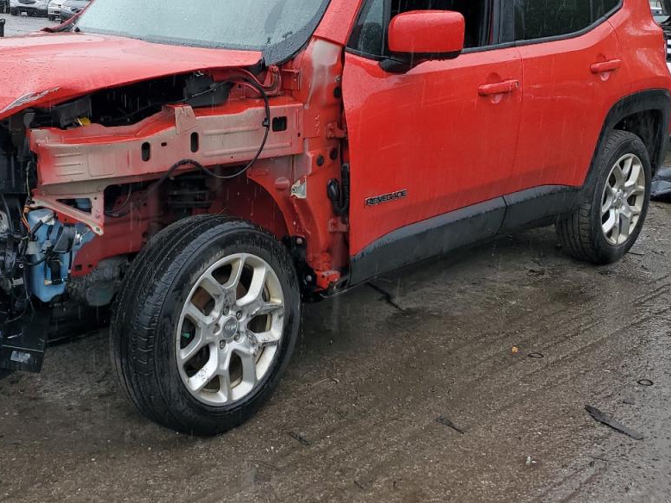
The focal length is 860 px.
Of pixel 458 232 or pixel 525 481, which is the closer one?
pixel 525 481

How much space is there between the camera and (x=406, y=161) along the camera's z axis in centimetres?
382

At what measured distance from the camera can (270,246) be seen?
3.38 m

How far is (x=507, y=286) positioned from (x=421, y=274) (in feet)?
1.69

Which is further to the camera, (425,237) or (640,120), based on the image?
(640,120)

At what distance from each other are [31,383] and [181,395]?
0.97 m

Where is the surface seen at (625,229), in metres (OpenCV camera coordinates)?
(1.83, -0.15, 5.68)

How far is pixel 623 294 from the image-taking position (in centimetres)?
522

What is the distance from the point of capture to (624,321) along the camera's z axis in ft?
15.8

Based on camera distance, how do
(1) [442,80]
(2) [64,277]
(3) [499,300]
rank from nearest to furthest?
(2) [64,277]
(1) [442,80]
(3) [499,300]

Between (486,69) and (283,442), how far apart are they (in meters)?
2.02

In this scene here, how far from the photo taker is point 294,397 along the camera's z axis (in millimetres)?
3740

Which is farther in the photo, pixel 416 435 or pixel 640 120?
pixel 640 120

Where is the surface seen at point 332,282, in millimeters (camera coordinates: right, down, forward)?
(-18, 133, 3730)

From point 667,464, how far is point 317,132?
1.83 metres

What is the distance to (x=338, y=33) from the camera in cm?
349

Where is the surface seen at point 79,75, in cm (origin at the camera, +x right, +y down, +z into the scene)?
(-86, -59, 282)

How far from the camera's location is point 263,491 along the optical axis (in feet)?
10.0

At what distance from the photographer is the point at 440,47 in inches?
138

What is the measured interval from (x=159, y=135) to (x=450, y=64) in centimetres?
160

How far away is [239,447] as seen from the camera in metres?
3.32

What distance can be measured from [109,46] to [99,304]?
1138 millimetres

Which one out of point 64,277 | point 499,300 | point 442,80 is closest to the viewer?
point 64,277
